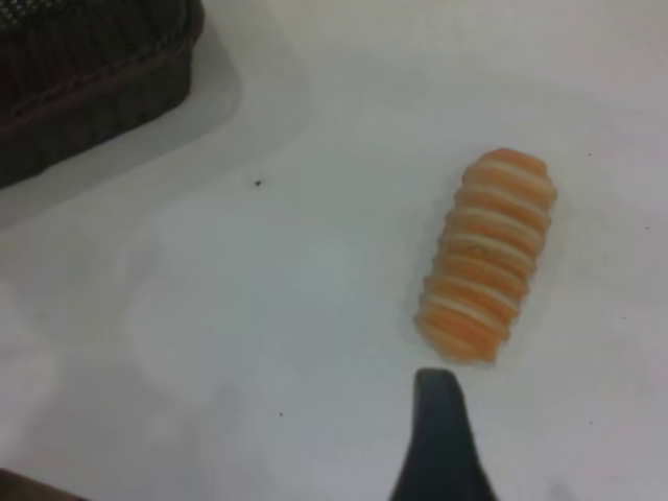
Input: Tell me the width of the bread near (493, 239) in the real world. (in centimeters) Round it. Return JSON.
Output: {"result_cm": 6}
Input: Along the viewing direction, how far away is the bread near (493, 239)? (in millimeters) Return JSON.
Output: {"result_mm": 397}
